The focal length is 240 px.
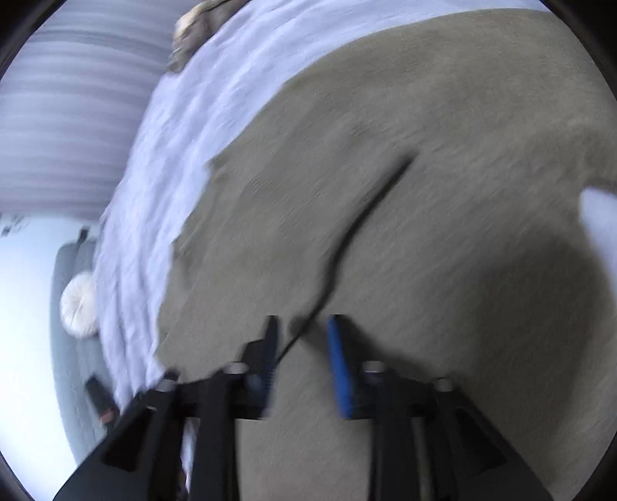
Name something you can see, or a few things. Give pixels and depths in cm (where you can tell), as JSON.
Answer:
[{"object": "sweater", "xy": [424, 193], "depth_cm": 10.2}, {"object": "round white cushion", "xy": [79, 305]}]

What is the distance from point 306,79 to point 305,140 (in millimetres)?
63

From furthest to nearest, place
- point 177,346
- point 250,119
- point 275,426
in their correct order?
point 177,346 > point 250,119 > point 275,426

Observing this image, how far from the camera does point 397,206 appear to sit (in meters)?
0.112

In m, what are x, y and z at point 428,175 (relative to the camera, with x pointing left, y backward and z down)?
(-0.062, -0.100, -0.043)

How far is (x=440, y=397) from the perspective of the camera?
6.1 centimetres

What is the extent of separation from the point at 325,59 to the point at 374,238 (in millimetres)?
156

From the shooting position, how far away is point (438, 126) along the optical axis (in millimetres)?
94

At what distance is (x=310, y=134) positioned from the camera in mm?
152

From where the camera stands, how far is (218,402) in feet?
0.211

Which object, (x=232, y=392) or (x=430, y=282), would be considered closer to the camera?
(x=232, y=392)

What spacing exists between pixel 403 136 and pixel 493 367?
0.125 metres

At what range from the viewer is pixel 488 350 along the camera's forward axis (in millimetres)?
77

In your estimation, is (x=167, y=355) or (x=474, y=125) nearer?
(x=474, y=125)

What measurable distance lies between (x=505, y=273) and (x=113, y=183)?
7.526 ft

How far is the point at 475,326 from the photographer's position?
83 millimetres

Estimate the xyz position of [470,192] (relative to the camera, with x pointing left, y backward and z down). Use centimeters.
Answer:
(-7.7, -8.6, -3.2)

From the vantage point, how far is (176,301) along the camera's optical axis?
31.3cm
